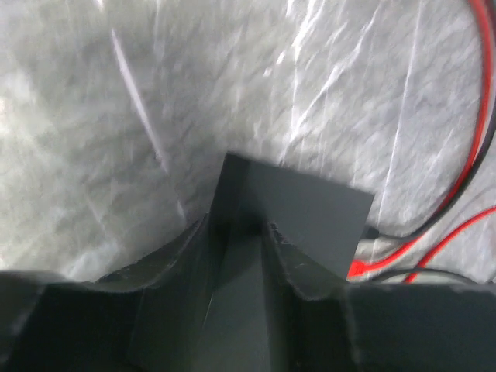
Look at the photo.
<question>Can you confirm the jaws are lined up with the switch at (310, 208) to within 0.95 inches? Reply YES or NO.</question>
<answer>NO</answer>
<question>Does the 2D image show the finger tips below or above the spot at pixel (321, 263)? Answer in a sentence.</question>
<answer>In the 2D image, the finger tips are above the spot at pixel (321, 263).</answer>
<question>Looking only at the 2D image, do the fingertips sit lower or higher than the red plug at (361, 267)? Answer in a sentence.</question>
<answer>In the 2D image, the fingertips appear higher than the red plug at (361, 267).</answer>
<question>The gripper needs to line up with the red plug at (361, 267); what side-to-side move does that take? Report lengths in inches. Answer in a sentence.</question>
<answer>That's 3.7 inches to the right.</answer>
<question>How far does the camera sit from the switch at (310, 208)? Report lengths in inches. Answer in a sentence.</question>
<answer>Its depth is about 6.8 inches.</answer>
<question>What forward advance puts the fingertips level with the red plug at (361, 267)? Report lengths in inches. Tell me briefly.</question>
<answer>0.9 inches from the fingertips.</answer>
